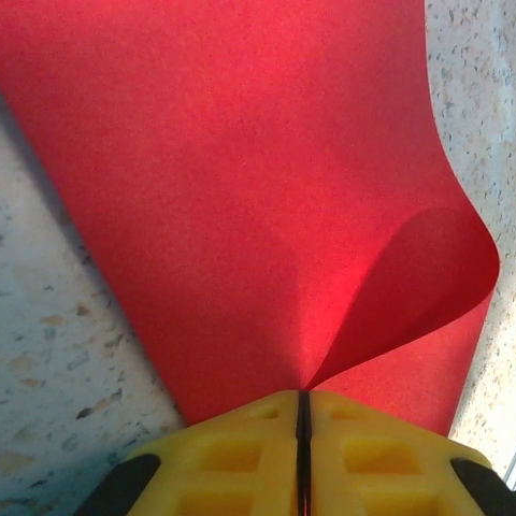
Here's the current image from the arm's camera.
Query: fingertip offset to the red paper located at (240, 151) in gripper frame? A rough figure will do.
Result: left: 0.01 m; up: 0.06 m; forward: 0.01 m
